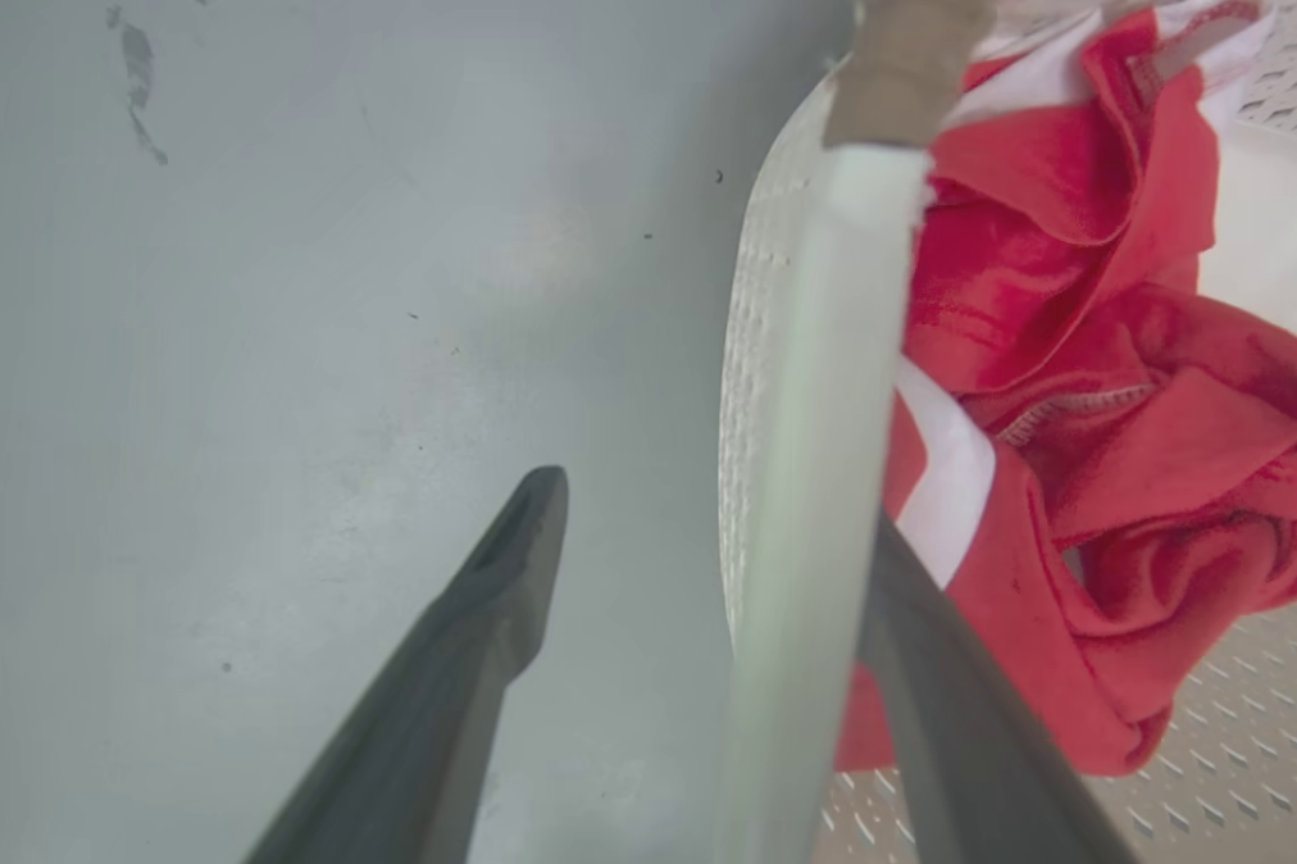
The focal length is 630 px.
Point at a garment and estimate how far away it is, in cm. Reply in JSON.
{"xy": [1134, 433], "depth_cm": 14.7}
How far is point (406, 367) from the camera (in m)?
0.228
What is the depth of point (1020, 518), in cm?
14.8
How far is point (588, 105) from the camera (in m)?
0.205
